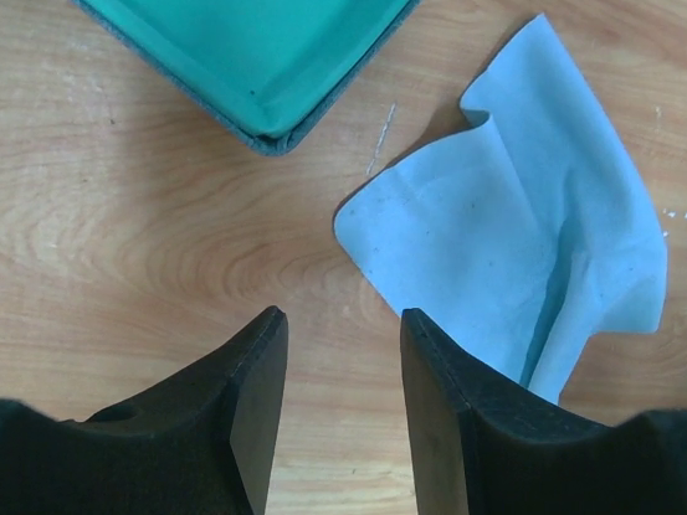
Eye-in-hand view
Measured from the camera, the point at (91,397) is 161 millimeters away.
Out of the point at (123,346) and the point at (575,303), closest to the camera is the point at (123,346).
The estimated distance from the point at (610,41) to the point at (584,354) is 117 millimeters.
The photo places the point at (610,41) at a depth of 165 millimeters.
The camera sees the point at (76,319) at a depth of 151 millimeters.
